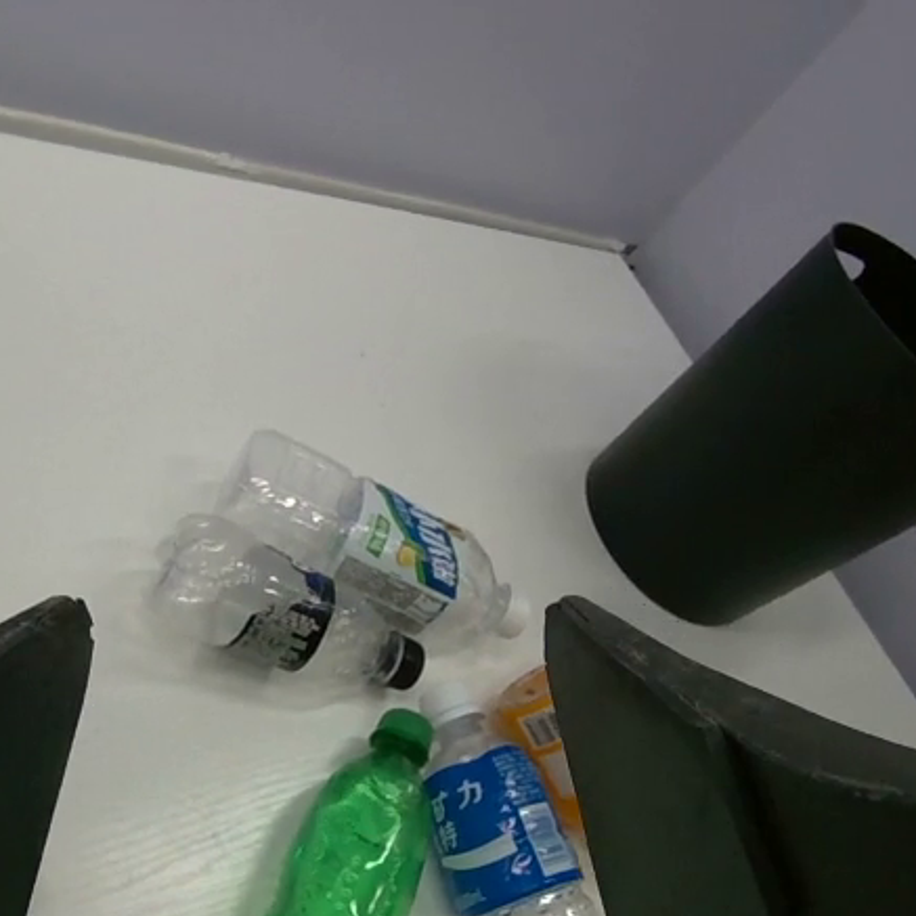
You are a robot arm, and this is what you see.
Can you confirm whether the blue label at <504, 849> is wider than 80 mm?
=> No.
quick one: in the image, would the blue label go down or up to get to the white cap at <443, 703>?
=> Up.
in the photo, does the blue label have to go down or up to get to the black cap at <407, 671>?
=> Up.
